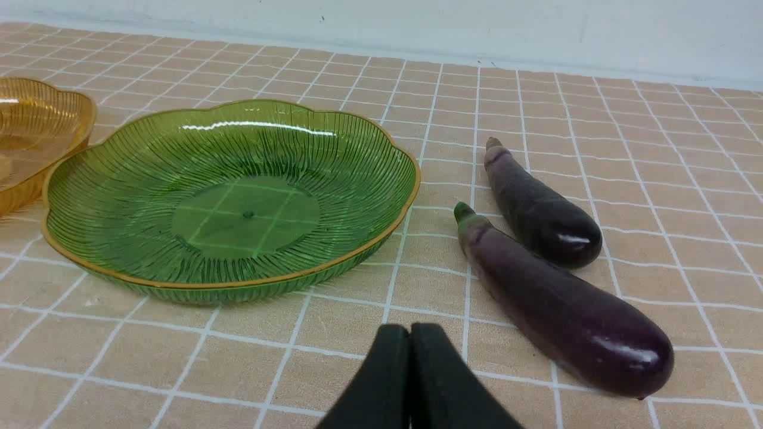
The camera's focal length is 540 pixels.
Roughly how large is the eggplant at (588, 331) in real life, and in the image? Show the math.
Real span ≈ 13.6 cm
Edge pixels: (466, 257), (667, 380)
Span in pixels = √((667 - 466)² + (380 - 257)²) = 236 px
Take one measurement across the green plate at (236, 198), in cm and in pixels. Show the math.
Real span ≈ 24.0 cm
Edge pixels: (43, 228), (420, 176)
Span in pixels = √((420 - 43)² + (228 - 176)²) = 381 px
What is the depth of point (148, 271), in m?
0.350
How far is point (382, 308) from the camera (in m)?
0.334
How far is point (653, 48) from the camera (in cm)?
70.3
